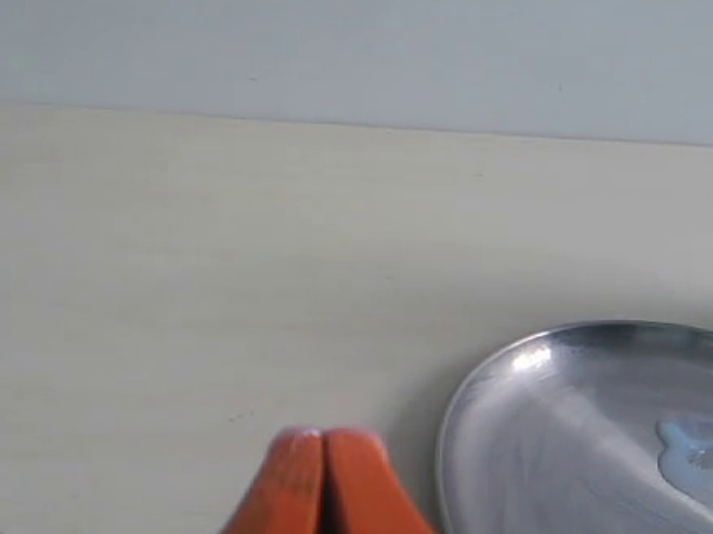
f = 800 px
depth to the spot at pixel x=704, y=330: 44 cm.
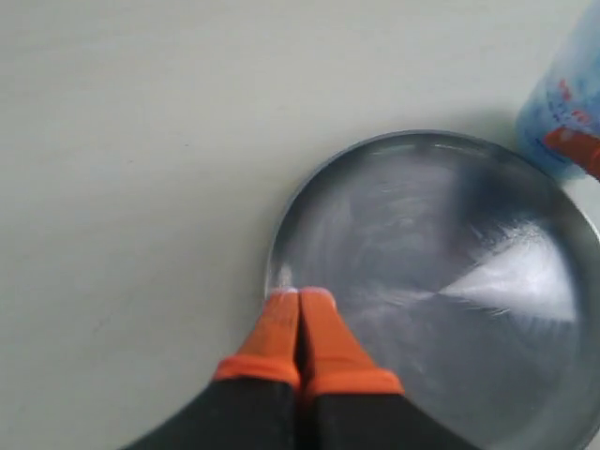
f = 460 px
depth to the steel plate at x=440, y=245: 36 cm.
